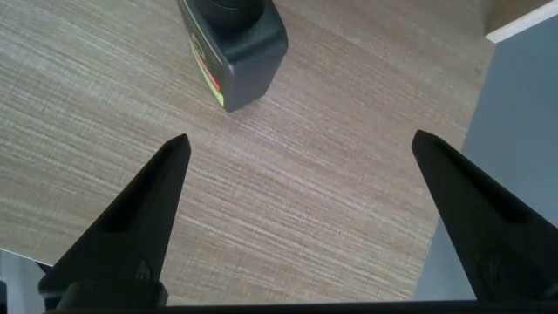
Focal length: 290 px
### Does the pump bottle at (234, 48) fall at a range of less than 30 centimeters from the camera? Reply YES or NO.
YES.

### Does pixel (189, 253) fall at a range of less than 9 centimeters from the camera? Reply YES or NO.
NO.

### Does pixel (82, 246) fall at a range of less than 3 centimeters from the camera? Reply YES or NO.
NO.

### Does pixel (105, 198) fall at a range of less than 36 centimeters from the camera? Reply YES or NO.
YES.

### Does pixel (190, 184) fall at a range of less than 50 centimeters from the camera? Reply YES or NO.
YES.

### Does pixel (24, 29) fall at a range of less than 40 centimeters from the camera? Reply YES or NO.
YES.

